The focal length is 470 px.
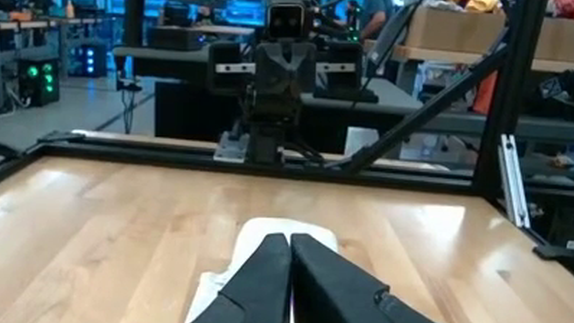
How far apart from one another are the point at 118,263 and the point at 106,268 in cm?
1.5

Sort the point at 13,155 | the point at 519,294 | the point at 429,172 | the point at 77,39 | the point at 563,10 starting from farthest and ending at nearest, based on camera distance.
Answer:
the point at 77,39, the point at 563,10, the point at 429,172, the point at 13,155, the point at 519,294

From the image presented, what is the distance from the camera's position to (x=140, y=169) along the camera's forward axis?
73.2 centimetres

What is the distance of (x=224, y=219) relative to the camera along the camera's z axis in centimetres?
58.1

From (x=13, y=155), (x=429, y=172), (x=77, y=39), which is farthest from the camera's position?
(x=77, y=39)

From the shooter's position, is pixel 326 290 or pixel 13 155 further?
pixel 13 155

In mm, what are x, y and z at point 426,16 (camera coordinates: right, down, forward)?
(595, -625, 2100)

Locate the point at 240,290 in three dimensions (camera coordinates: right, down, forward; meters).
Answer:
(-0.008, 0.021, 0.074)

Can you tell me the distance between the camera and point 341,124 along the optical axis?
1172 millimetres

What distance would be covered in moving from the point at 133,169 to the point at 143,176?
3.6 cm

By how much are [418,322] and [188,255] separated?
0.444m

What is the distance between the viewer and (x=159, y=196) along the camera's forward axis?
633 millimetres

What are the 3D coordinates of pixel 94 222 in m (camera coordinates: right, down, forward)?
(-0.231, 0.073, 0.538)

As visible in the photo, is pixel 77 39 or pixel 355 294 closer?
pixel 355 294

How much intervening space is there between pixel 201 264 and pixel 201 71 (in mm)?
715

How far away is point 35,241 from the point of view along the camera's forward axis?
1.567ft

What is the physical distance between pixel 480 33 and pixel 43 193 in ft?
6.504

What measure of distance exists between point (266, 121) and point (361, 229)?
0.255 m

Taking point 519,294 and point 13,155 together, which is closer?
point 519,294

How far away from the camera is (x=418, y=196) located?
0.740 m

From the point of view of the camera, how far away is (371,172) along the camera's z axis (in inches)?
31.17

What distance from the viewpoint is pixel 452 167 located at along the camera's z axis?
87.1 centimetres

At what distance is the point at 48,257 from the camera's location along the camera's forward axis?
45.2 centimetres
